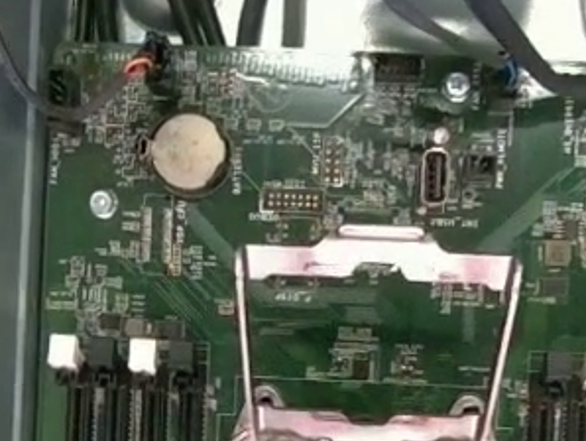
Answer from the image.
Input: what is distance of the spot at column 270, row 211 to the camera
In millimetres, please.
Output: 215 millimetres.
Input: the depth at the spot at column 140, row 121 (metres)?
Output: 0.221 metres.
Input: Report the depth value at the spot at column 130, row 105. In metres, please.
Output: 0.222 metres.
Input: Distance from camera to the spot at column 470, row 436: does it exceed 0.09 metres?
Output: Yes.
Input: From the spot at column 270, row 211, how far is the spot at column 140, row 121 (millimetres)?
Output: 43 millimetres.
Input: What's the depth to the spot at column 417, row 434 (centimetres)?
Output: 19.6 centimetres.
